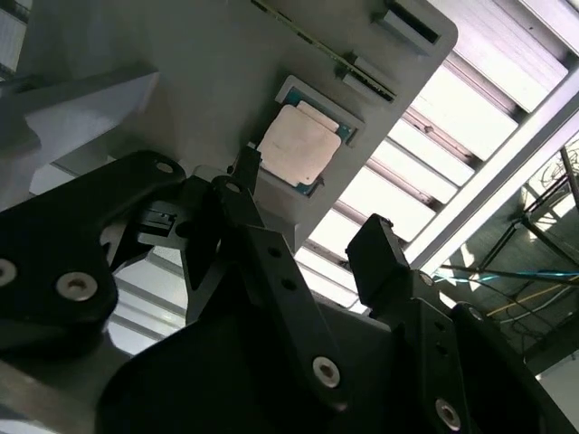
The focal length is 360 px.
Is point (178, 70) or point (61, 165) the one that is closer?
point (178, 70)

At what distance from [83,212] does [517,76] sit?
0.255 metres

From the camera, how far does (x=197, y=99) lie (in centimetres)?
22.5

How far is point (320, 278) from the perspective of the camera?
29.8 cm

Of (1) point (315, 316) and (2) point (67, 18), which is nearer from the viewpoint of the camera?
(1) point (315, 316)

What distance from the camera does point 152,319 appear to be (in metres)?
0.320

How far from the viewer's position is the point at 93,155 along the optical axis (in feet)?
0.796

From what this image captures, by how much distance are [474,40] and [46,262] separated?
0.806 ft

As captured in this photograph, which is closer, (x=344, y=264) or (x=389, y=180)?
(x=389, y=180)

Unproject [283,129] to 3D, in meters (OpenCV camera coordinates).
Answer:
(-0.003, -0.052, 0.219)

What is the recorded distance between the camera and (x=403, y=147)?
24.6 centimetres

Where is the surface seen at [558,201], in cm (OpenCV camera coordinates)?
(88.7, -4.6, 116.0)

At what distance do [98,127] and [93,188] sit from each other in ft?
0.333

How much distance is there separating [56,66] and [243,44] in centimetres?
11.7

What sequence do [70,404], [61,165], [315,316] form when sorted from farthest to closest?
[61,165]
[315,316]
[70,404]

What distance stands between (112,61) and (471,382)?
9.49 inches

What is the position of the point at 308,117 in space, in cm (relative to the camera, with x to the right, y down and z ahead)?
(1.2, -5.8, 21.5)

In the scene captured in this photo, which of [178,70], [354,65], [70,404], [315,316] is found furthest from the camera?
[178,70]

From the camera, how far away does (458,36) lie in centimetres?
20.7

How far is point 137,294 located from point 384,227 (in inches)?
9.55

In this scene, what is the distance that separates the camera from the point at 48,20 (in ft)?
0.676

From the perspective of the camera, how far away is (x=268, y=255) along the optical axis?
8.5 cm

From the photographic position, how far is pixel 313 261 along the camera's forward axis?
0.289 metres
